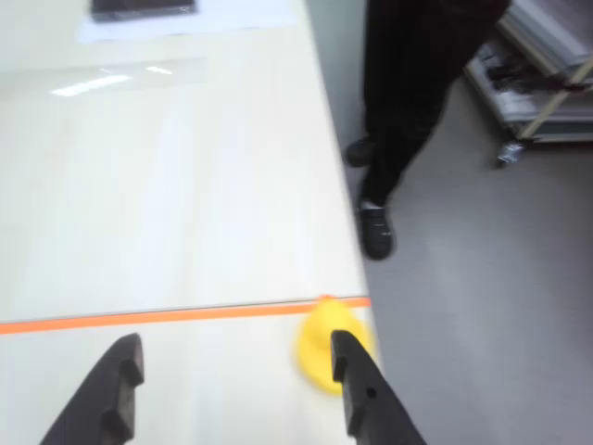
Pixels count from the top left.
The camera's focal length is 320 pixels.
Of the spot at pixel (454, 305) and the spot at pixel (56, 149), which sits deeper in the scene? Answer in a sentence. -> Looking at the spot at pixel (454, 305) and the spot at pixel (56, 149), the one further back is the spot at pixel (454, 305).
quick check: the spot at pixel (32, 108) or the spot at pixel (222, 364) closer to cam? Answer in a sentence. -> Looking at the spot at pixel (32, 108) and the spot at pixel (222, 364), what sits nearer the lens is the spot at pixel (222, 364).
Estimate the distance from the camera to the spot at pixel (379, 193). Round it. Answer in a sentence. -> The camera depth at the spot at pixel (379, 193) is 97 centimeters.
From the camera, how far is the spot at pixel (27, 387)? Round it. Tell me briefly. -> The depth of the spot at pixel (27, 387) is 24 centimeters.
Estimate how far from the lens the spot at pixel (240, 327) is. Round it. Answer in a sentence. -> Relative to the camera, the spot at pixel (240, 327) sits at a depth of 27 centimeters.
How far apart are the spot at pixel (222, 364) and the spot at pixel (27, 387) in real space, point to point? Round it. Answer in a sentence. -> The spot at pixel (27, 387) lies at a distance from the spot at pixel (222, 364) of about 15 centimeters.
